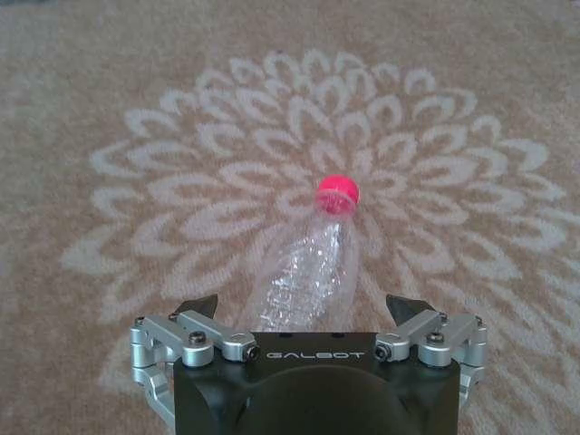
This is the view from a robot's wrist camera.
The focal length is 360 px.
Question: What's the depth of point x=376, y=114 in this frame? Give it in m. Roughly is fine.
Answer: I'd say 0.38 m.

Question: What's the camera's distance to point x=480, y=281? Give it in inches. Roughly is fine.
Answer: Point x=480, y=281 sits about 11 in away.

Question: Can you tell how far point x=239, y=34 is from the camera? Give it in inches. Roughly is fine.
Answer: Close to 17 in.

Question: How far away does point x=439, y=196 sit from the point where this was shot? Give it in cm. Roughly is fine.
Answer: That's 32 cm.

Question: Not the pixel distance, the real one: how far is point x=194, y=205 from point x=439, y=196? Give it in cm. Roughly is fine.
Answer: They're about 22 cm apart.

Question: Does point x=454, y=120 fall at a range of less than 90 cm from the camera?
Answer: yep

